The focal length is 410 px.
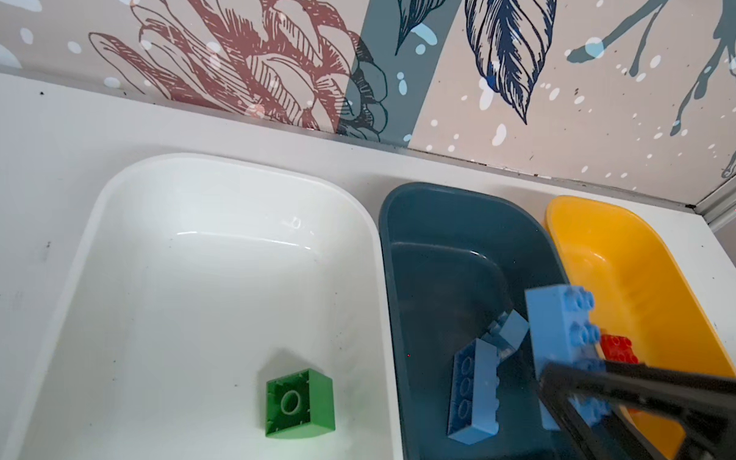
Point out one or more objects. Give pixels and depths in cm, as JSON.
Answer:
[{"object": "white container", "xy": [184, 293], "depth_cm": 29.2}]

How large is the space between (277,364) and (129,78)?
0.961 ft

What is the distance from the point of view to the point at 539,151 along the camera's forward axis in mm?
537

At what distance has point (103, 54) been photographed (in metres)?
0.394

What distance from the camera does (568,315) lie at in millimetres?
201

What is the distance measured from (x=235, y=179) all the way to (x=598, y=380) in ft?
0.811

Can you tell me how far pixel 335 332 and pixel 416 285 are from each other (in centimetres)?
8.6

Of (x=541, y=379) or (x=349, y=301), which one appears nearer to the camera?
(x=541, y=379)

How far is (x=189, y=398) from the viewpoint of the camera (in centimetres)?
25.4

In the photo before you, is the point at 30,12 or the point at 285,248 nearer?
the point at 285,248

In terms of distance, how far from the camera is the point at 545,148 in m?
0.536

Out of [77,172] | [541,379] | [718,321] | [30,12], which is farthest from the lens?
[718,321]

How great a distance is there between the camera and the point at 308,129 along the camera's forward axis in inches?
18.38

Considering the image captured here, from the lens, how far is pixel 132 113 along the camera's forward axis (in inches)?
14.74

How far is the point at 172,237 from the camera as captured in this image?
0.309 meters

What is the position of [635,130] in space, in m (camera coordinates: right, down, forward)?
(0.367, -0.127, 0.532)

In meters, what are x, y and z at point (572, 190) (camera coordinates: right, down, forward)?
(0.300, -0.053, 0.574)

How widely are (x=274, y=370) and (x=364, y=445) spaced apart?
3.09 inches
